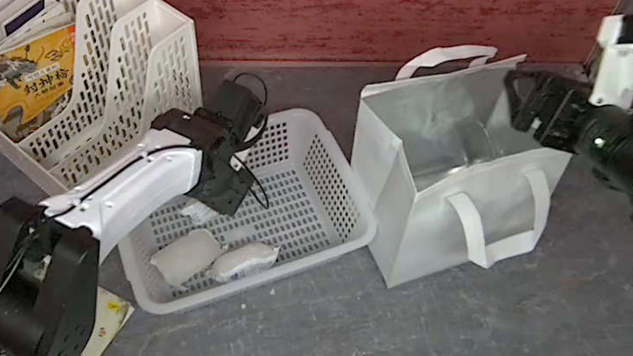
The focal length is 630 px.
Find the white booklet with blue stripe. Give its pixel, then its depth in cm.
(30, 16), 96.4 cm
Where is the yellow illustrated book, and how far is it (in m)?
(25, 83), 0.980 m
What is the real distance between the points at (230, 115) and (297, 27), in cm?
49.8
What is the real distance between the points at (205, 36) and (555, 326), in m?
0.771
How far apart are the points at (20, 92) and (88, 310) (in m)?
0.561
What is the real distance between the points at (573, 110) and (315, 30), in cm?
65.7
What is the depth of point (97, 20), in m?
0.989
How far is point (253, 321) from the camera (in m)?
0.908
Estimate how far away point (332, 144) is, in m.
0.983
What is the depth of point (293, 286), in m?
0.939
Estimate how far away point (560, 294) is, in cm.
94.4
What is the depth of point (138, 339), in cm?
89.3
